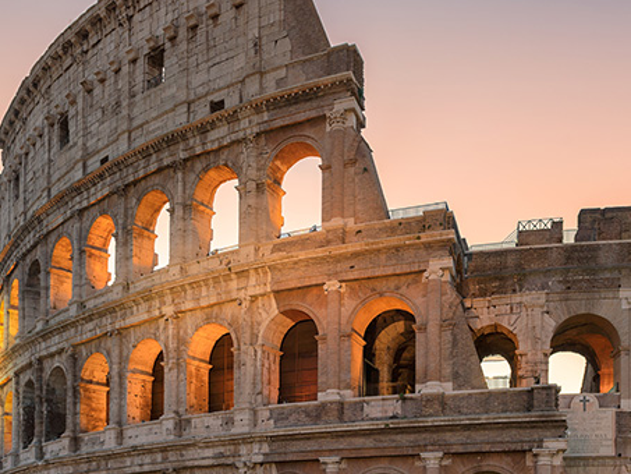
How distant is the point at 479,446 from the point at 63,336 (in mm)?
15467

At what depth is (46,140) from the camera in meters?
38.4

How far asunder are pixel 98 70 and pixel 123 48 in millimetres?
1569

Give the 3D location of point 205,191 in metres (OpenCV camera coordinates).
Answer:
(-3.29, -1.35, 31.21)

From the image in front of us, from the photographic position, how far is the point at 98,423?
109ft

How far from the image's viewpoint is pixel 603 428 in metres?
27.3

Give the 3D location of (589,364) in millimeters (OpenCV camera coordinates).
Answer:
(9929, 4617, 38370)

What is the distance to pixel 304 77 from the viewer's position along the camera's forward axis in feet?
94.7

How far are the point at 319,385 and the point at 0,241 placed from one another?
22820mm

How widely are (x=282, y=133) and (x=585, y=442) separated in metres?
11.6

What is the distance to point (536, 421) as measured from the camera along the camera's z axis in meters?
24.3

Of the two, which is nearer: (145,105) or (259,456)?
(259,456)

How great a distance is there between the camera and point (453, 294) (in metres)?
25.8

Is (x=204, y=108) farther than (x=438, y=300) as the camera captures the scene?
Yes

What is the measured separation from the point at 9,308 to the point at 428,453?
21.3 metres

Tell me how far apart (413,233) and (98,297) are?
462 inches

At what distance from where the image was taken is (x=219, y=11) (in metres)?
31.2

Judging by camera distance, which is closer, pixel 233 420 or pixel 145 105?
pixel 233 420

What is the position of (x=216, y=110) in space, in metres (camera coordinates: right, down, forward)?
(-2.89, -3.68, 30.52)

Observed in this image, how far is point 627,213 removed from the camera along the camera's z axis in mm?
32075

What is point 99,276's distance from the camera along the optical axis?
34.8 metres
